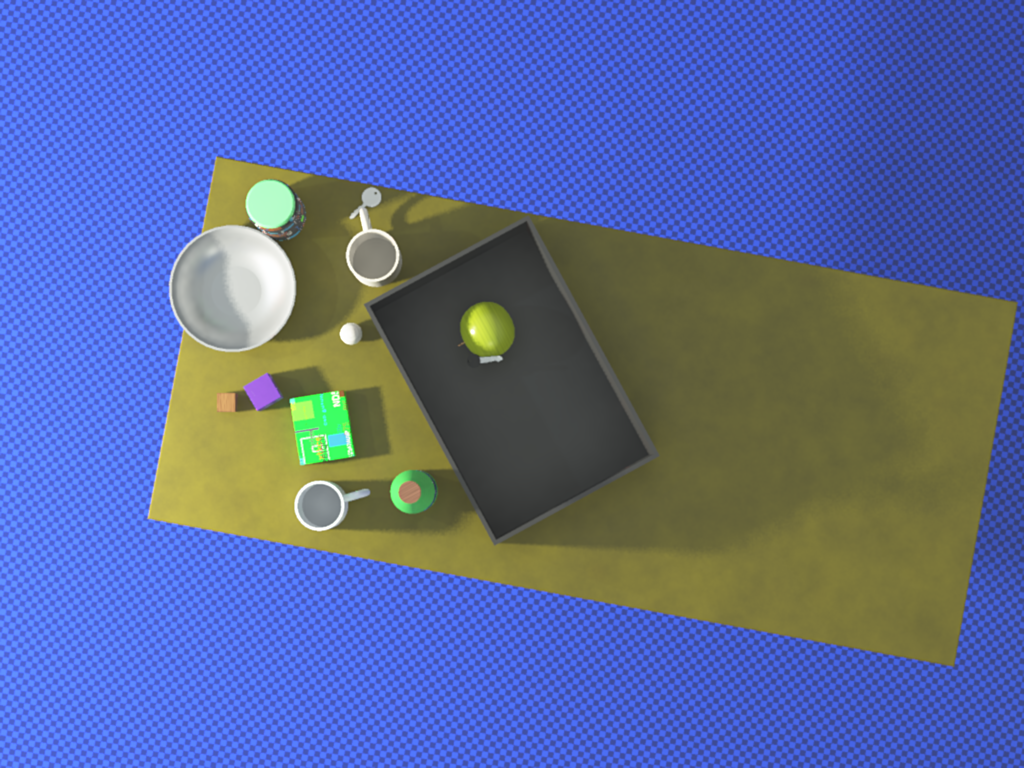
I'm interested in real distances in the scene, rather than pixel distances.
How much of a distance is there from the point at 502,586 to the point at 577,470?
834mm

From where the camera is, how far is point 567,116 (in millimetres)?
4086

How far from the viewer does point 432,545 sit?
10.693ft

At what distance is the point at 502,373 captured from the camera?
3.27 meters

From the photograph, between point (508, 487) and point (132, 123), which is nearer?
point (508, 487)

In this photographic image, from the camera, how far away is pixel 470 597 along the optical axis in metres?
4.05

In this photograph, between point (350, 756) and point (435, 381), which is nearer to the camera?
point (435, 381)

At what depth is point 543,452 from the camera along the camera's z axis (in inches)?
128.41

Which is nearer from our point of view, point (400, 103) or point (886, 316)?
point (886, 316)

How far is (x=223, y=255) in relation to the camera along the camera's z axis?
3268 mm

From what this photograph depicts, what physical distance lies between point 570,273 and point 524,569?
43.0cm

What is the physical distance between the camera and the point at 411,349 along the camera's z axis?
326.7 centimetres

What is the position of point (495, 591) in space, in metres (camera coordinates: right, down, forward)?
(-0.029, 0.370, 4.052)

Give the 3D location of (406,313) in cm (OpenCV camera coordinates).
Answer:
(-15.2, -10.1, 326.9)

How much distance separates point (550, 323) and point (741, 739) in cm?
111.3

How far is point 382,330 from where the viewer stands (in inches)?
124.07

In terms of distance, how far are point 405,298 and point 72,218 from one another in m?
1.04
